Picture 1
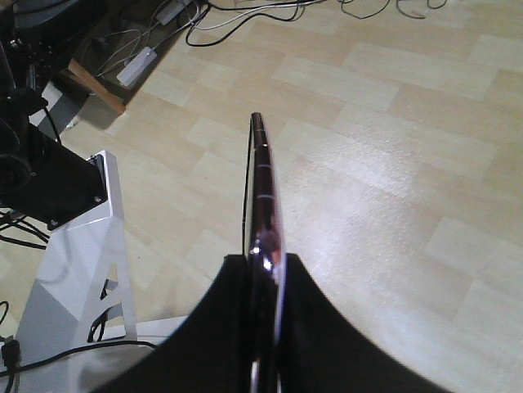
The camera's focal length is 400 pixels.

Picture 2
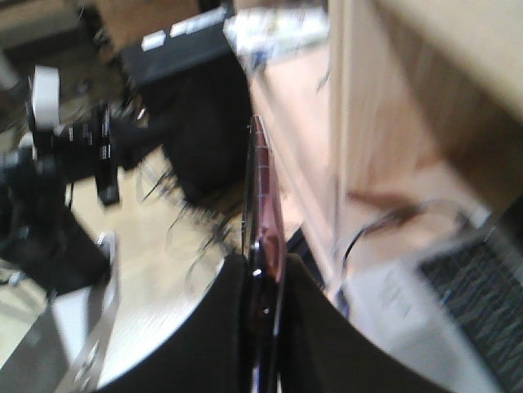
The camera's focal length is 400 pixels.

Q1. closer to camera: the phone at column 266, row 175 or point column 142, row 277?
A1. The phone at column 266, row 175

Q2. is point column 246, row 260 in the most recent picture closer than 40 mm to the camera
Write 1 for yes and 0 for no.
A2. 0

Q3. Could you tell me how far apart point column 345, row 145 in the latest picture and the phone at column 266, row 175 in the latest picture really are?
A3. 410 mm

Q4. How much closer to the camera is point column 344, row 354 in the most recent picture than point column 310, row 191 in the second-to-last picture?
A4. 1234 mm

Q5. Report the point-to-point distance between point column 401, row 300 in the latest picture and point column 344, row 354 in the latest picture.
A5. 473 mm

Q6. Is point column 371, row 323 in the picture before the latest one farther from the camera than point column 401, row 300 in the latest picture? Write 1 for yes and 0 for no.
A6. 1

